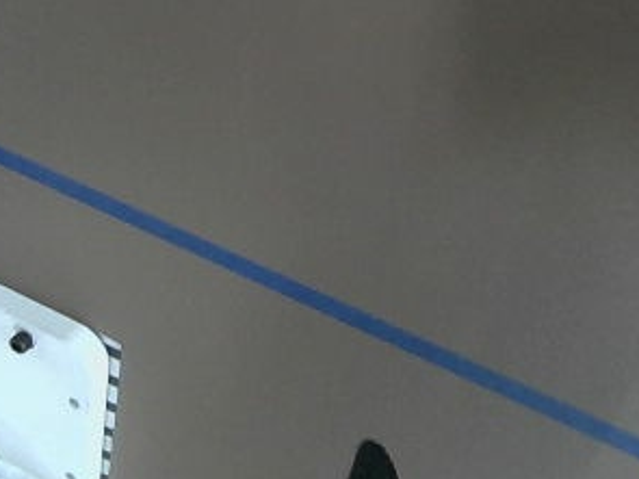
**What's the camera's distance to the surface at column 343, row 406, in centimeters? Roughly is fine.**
41 cm

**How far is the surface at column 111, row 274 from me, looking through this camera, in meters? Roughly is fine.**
0.43 m

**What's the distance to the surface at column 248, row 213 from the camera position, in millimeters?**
381 mm

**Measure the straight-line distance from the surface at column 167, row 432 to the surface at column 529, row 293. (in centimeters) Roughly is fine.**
20 cm

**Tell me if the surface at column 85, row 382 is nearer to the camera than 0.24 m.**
no

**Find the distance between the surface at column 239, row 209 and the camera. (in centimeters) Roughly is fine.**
38 cm

